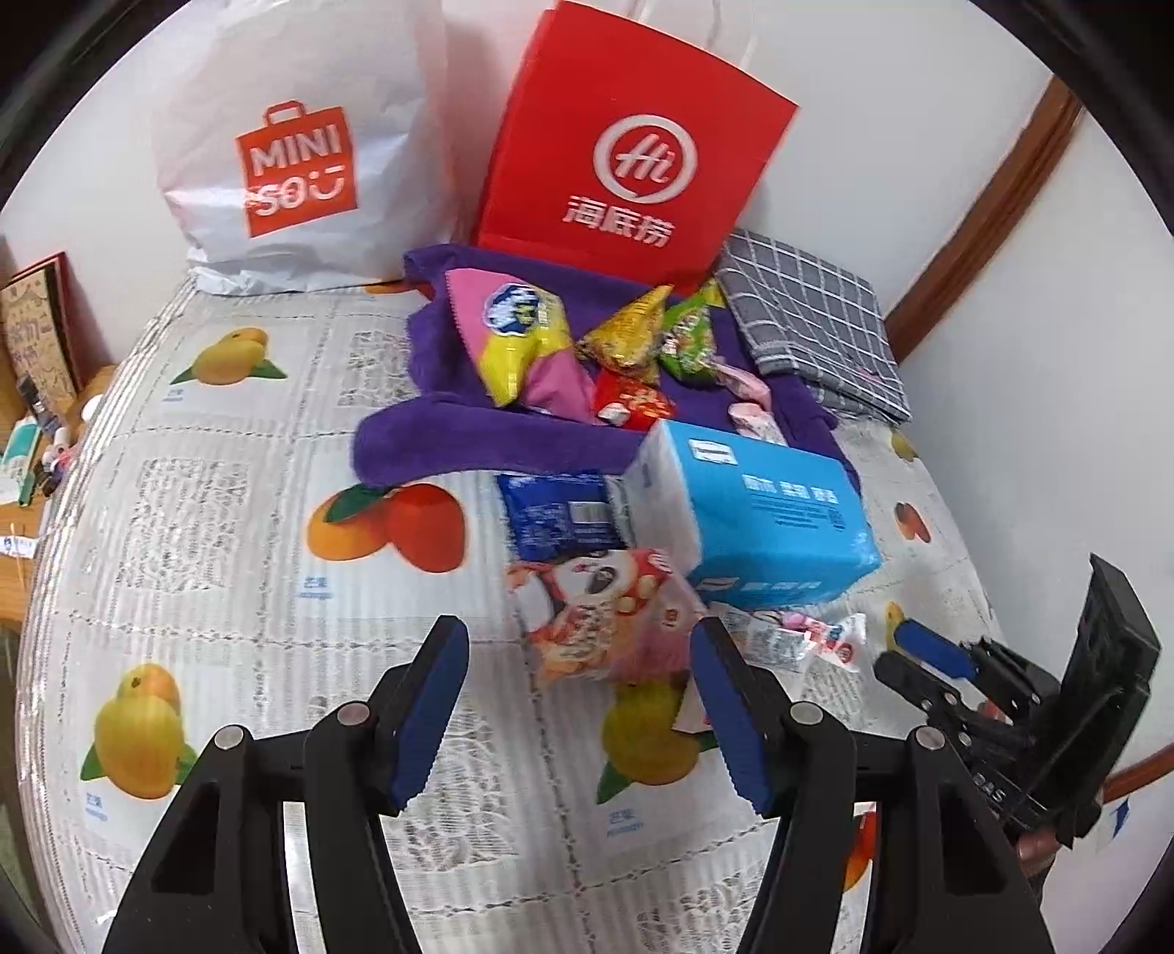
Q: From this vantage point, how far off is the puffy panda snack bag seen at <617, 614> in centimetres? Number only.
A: 16.9
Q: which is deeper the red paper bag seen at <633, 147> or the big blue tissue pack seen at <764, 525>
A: red paper bag
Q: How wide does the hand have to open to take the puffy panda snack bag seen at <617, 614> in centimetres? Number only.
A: 5.2
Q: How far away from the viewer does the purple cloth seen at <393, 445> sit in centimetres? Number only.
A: 21.2
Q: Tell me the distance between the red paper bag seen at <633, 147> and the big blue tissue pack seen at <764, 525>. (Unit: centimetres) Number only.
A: 30.5
